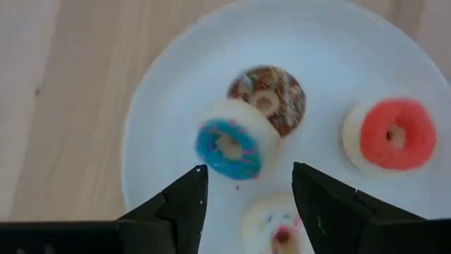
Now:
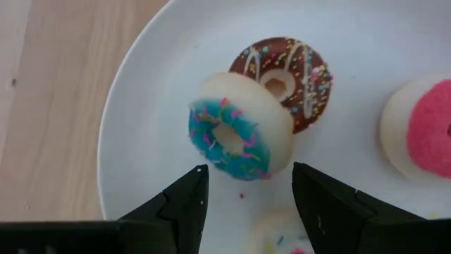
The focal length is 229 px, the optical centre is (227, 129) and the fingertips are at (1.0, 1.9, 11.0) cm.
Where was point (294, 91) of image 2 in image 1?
[278, 106]
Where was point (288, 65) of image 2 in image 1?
[272, 87]
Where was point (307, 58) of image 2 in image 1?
[286, 81]
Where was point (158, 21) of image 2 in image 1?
[172, 52]
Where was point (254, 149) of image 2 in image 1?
[251, 156]
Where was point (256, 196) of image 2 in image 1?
[250, 187]
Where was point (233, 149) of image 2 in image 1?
[231, 154]
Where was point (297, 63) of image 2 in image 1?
[279, 85]
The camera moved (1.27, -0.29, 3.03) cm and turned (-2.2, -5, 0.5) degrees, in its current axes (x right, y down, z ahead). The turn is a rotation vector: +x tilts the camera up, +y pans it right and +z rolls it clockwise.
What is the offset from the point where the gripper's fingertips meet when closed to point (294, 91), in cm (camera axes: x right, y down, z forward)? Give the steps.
Match in image 1: (278, 106)
Lens distortion: small
With the camera's turn undone = (278, 106) rotated by (2.2, 5, -0.5) degrees = (299, 96)
Shift in x = 299 - 294 = 5 px, too small to triangulate
Depth ≈ 9.8 cm
Right of the camera = (x - centre x) * depth / focal length = (294 - 227) * 9.8 / 229 = 2.9 cm
Down from the camera = (y - centre y) * depth / focal length = (91 - 129) * 9.8 / 229 = -1.6 cm
Offset = (right, down, depth) - fingertips = (2.9, -1.6, 9.8) - (1.0, 1.9, 11.0) = (1.9, -3.5, -1.2) cm
Would closing now pinch that exact spot? no
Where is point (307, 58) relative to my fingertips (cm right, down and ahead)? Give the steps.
Match in image 1: (286, 81)
Lens distortion: small
With the camera's turn undone = (286, 81) rotated by (2.2, 5, -0.5) degrees = (308, 70)
Shift in y = 70 - 58 = 12 px
Pixels from centre = 70 - 129 = -59 px
Depth = (focal length * move down - pixels from centre * move ahead) / shift = (229 * (-0.29) - (-59) * 3.03) / 12 = (-66.41 - (-178.77)) / 12 = 112.36 / 12 = 9.4 cm
Right of the camera = (x - centre x) * depth / focal length = (307 - 227) * 9.4 / 229 = 3.3 cm
Down from the camera = (y - centre y) * depth / focal length = (58 - 129) * 9.4 / 229 = -2.9 cm
Offset = (right, down, depth) - fingertips = (3.3, -2.9, 9.4) - (1.0, 1.9, 11.0) = (2.3, -4.8, -1.6) cm
Would closing now pinch that exact spot? no
